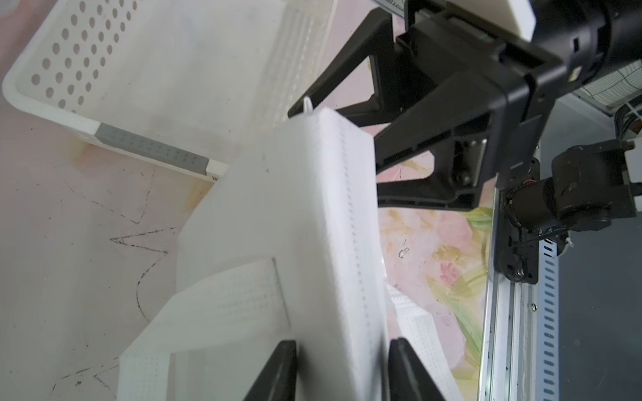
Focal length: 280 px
How far does the spot at pixel column 584, row 55 lie from the point of view of this shot (centimetres)? No need to be exact. Around 13 cm.
How far does the basket seen at column 79, row 40 lie from the point of view of this shot (centimetres)? No need to be exact. Around 26 cm.
How far does the spot at pixel column 211, row 46 lie from the point of view of this shot (centimetres)? No need to be exact. Around 35 cm.
How far does the spot at pixel column 504, row 388 lie from the point of view of this shot (centimetres)? No need to be exact. Around 34 cm.
How far does the spot at pixel column 411, row 270 lie from the point of view of this shot (centimetres)? No need to be exact. Around 35 cm.
How far does the spot at pixel column 19, row 238 lie from the point of view of this shot (centimetres)? No need to be exact. Around 27 cm.
Estimate the real-world distance between the basket seen at column 79, row 40 and the spot at pixel column 584, row 55. In centimetres, please. No need to be exact. Around 37 cm.
What's the distance from my viewpoint to the spot at pixel column 119, row 344 (centimetres)? No need to be exact. Around 26 cm.
